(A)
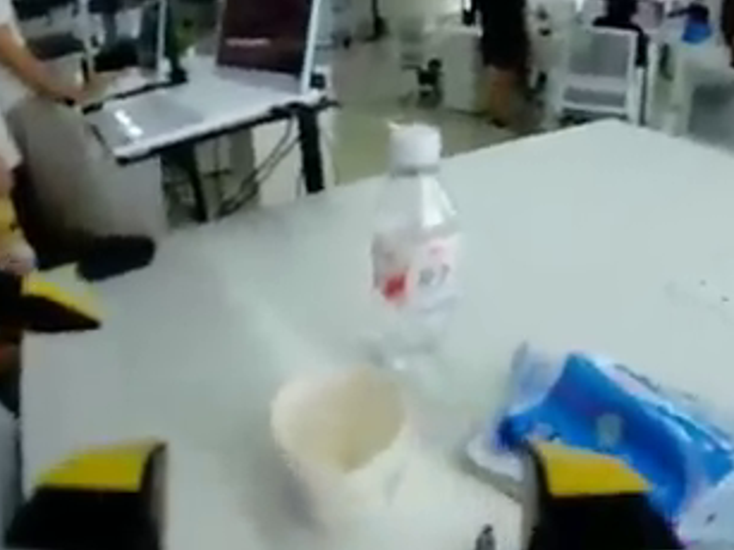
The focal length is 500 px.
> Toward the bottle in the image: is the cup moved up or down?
Up.
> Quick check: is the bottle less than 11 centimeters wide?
Yes.
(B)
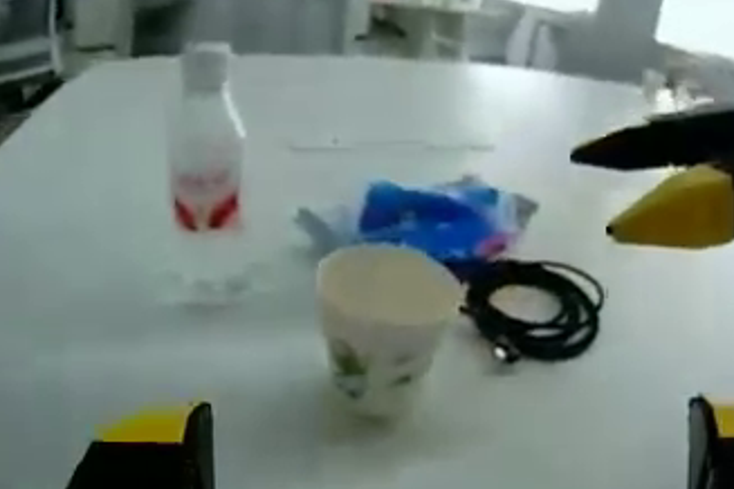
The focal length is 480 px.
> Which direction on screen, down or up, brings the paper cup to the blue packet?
Up.
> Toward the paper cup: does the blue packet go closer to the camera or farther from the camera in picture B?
Closer.
